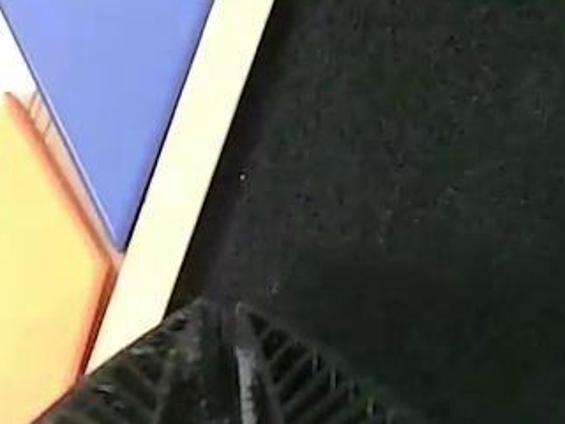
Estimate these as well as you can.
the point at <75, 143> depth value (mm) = 141
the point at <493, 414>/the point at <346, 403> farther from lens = point at <493, 414>
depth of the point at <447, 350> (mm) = 153
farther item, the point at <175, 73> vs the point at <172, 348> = point at <175, 73>
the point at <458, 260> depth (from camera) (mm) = 153
